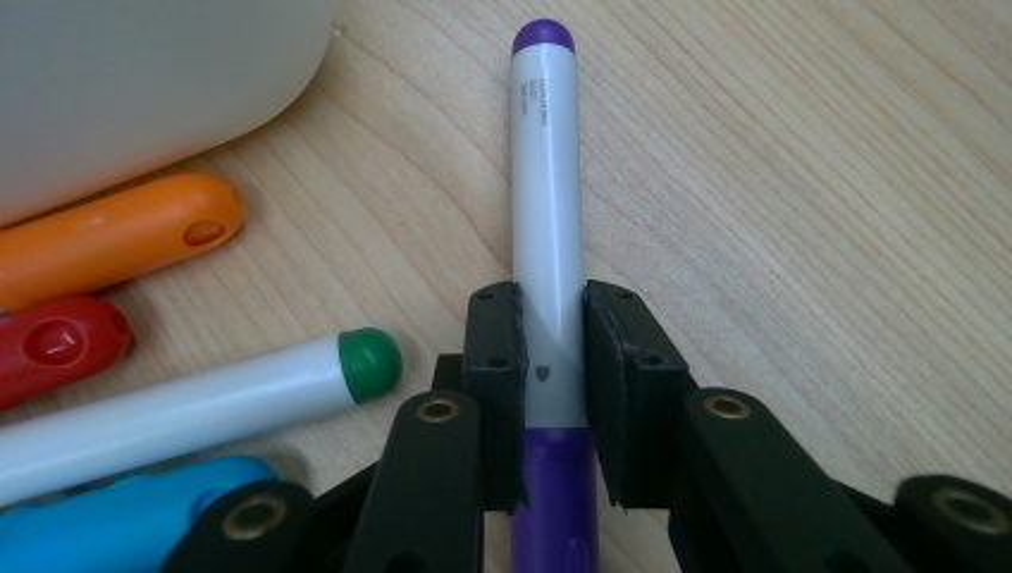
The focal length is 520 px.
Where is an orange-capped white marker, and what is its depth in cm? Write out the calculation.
Pixel: (75, 251)
Opposite edges: (103, 200), (128, 277)
Span in pixels = sqrt((128 - 103)^2 + (277 - 200)^2) = 81 px
True span ≈ 1.5 cm
Distance from the camera = focal length * true span / span in pixels = 520 * 1.5 / 81 = 9.6 cm
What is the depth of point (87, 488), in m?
0.097
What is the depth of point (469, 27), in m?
0.128
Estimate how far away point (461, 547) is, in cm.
4.9
